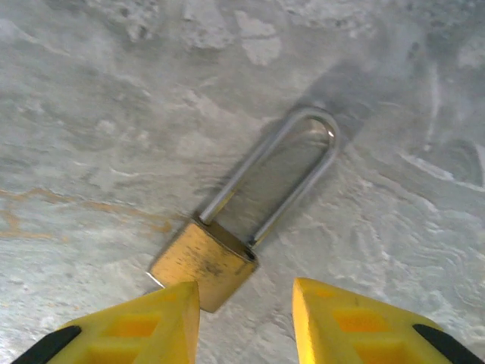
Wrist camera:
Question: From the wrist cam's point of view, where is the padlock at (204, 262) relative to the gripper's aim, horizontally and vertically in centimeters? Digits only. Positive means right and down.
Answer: (-1.5, -0.2)

